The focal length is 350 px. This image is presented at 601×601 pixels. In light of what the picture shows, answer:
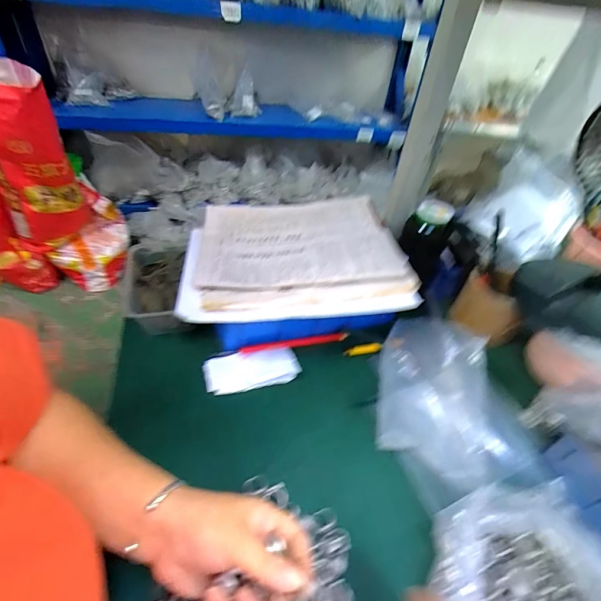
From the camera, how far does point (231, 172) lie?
6.105 feet

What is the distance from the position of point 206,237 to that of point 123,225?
4.417 ft

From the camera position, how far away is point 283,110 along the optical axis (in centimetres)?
178.7

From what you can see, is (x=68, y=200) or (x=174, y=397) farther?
(x=68, y=200)

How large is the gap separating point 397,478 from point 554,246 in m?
0.441

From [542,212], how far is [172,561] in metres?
0.649

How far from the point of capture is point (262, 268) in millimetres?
457

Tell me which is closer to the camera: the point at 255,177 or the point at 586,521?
the point at 586,521

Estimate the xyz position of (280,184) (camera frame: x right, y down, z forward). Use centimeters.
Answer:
(-11.2, -65.6, 195.7)

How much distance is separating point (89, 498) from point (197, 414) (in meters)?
0.158

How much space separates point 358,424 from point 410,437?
0.061 m

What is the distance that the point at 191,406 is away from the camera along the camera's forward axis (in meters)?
0.423

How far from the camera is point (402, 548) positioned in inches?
13.05

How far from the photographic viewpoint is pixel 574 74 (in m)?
0.917

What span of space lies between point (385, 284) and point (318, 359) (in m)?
0.141

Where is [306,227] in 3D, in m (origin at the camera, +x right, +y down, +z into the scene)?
(0.009, -0.107, 0.508)

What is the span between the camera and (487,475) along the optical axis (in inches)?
15.46

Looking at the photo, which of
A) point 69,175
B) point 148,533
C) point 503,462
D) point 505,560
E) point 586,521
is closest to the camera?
point 148,533

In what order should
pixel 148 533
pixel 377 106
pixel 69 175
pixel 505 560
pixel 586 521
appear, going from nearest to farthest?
pixel 148 533, pixel 505 560, pixel 586 521, pixel 69 175, pixel 377 106

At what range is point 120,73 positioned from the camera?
6.693 ft

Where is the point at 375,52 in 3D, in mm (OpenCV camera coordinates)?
(337, -1106, 1543)

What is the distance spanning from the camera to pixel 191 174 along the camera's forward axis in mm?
1932

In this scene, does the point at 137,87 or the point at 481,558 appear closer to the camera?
the point at 481,558
